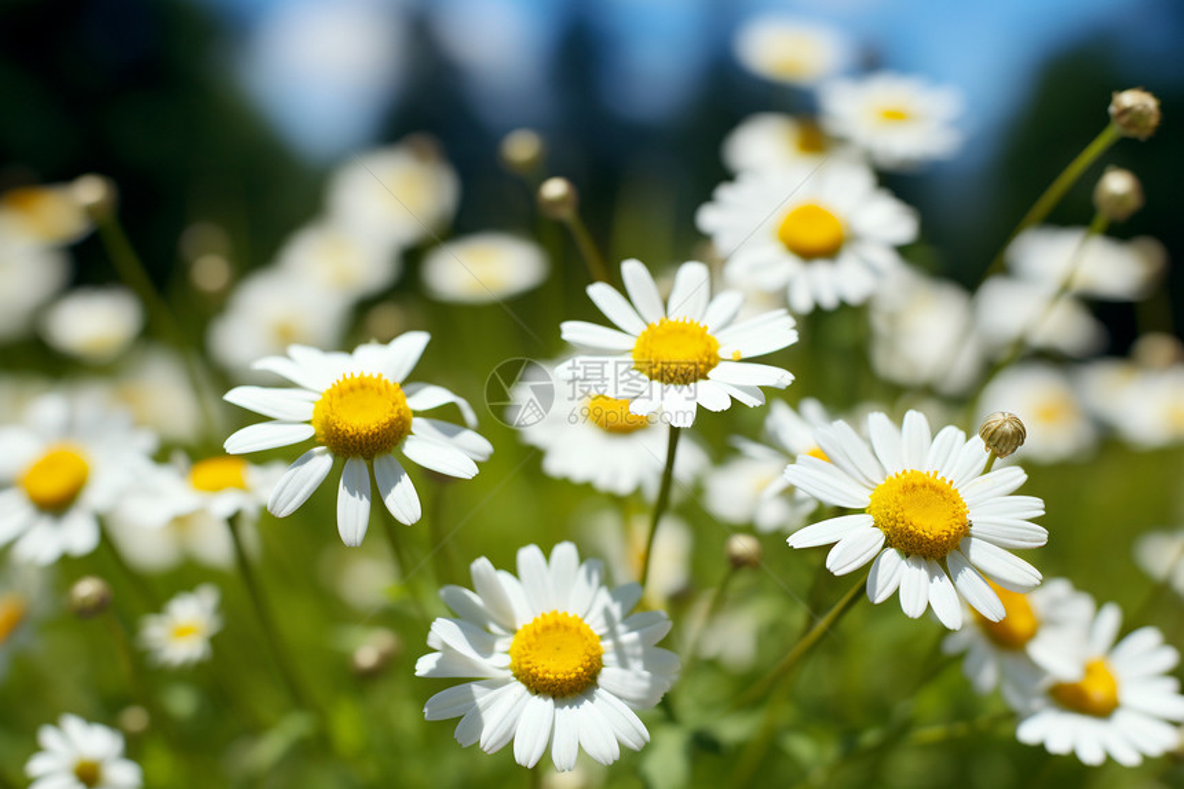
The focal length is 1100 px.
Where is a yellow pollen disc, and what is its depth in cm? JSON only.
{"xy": [362, 416], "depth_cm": 16.1}
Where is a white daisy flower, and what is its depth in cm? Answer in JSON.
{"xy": [357, 428], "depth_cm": 15.9}
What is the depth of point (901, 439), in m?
0.159
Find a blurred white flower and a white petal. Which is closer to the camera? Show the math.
Blurred white flower: at (808, 232), depth ≈ 21.0 cm
White petal: at (267, 437), depth ≈ 16.2 cm
Compare the depths: 16.2 < 21.0
Answer: white petal
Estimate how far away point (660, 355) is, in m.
0.163
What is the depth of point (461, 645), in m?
0.151
